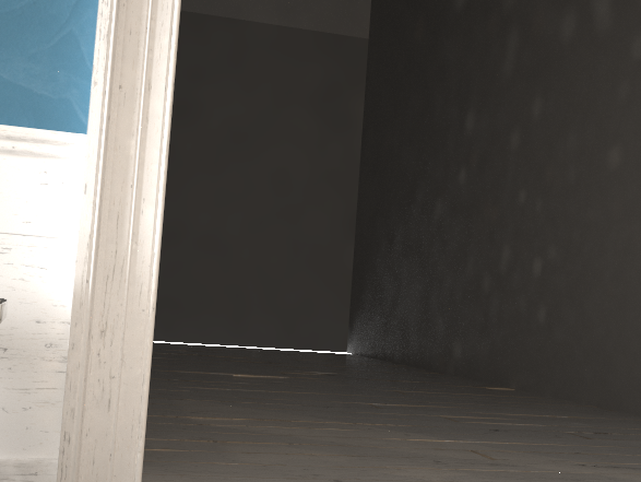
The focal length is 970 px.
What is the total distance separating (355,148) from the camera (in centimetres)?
803

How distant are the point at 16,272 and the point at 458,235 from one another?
4.57 meters

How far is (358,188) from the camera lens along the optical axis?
7978 mm

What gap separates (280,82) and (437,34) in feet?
5.72

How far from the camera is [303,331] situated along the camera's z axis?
308 inches

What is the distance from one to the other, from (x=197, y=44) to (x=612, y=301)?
455 centimetres

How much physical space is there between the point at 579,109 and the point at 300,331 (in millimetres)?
3744

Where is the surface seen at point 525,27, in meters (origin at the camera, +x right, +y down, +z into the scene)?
(1.12, -1.16, 5.27)

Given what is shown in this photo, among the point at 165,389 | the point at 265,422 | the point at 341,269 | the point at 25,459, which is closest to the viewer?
the point at 25,459

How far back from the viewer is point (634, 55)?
4220mm

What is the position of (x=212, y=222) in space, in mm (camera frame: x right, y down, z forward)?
(-859, -148, 7681)

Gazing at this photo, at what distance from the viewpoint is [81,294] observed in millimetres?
1507

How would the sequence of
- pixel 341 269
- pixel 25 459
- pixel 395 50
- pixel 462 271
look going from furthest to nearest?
pixel 341 269 > pixel 395 50 > pixel 462 271 > pixel 25 459

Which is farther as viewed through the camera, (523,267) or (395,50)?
(395,50)

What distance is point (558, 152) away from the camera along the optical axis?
4798 millimetres

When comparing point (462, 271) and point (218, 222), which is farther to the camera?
point (218, 222)

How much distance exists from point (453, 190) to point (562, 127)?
134 cm

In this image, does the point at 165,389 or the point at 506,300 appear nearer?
the point at 165,389

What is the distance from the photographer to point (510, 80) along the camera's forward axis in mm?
5394

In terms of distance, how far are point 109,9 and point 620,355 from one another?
317 centimetres

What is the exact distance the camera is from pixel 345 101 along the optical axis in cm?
802

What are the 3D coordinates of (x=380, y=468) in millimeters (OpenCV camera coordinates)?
(134, 507, 2152)

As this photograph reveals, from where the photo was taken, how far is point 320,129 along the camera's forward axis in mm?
7955
